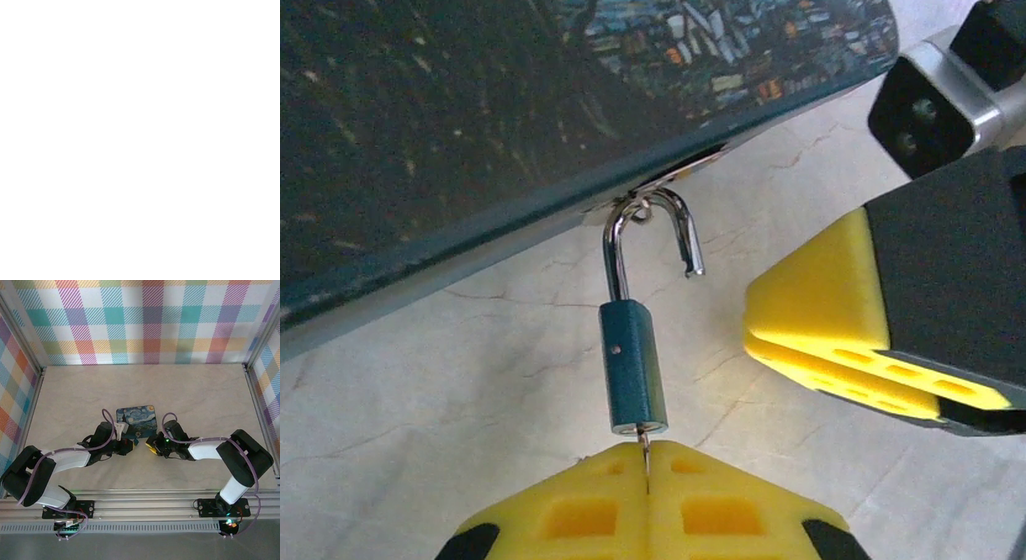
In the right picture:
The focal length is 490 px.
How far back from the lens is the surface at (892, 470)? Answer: 214mm
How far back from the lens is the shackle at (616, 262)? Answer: 101mm
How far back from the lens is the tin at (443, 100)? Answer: 61mm
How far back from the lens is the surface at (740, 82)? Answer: 88mm
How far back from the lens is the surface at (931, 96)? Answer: 161mm
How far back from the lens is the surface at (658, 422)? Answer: 90mm
